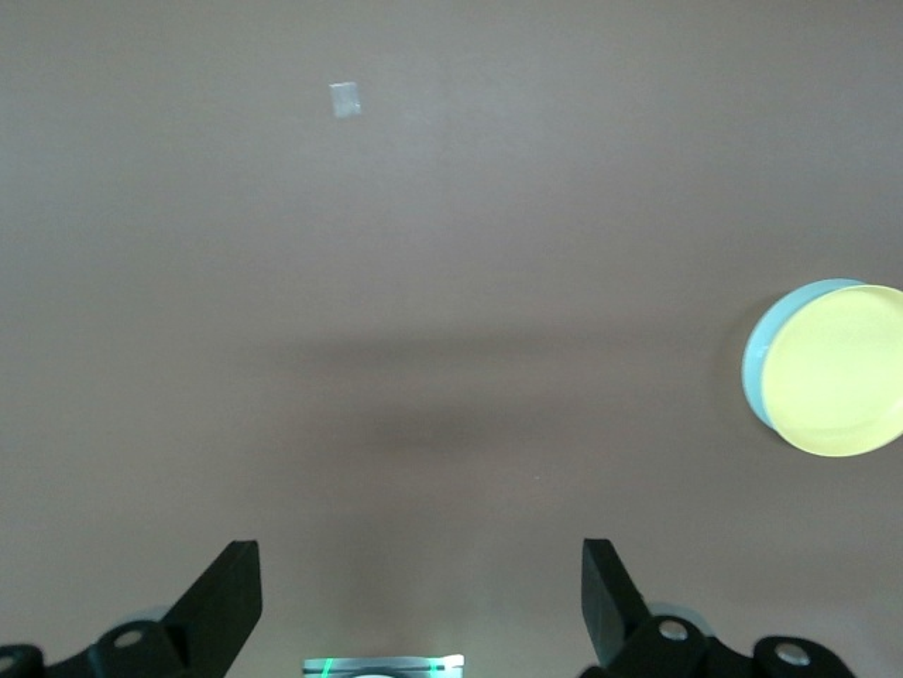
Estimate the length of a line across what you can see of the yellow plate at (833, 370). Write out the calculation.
Physical span ≈ 17.8 cm
Opposite edges: (832, 293), (832, 455)
Span in pixels = 455 - 293 = 162 px
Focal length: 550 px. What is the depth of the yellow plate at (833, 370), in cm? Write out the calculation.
Depth = focal length * physical span / span in pixels = 550 * 17.8 / 162 = 60.4 cm
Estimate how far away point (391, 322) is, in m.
0.57
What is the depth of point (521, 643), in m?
0.68
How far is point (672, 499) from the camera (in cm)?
63.6
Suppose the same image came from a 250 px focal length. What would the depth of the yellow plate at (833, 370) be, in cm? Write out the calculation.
Depth = focal length * physical span / span in pixels = 250 * 17.8 / 162 = 27.5 cm
